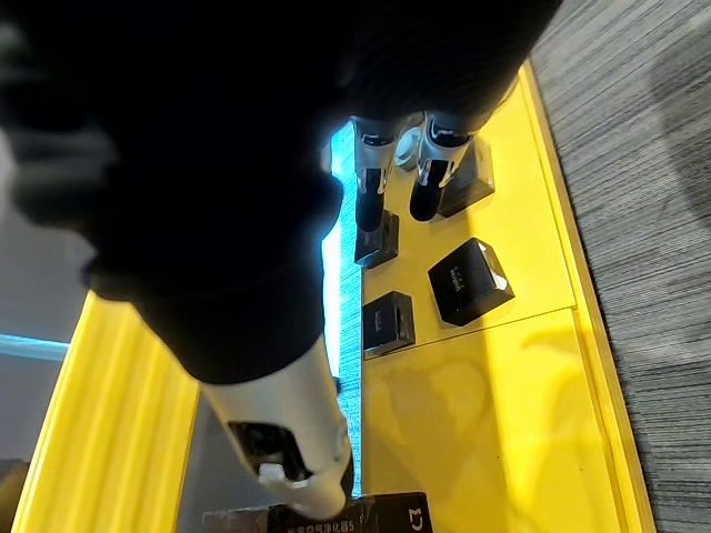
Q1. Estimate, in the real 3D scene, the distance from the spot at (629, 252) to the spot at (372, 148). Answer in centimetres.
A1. 56.4 centimetres.

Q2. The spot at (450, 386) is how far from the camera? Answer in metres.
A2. 0.498 metres.

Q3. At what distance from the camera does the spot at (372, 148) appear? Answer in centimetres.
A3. 15.4 centimetres.

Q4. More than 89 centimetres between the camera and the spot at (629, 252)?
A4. Nope.

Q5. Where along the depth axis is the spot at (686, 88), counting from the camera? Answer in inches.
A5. 20.1 inches.

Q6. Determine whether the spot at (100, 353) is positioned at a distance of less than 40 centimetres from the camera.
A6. Yep.

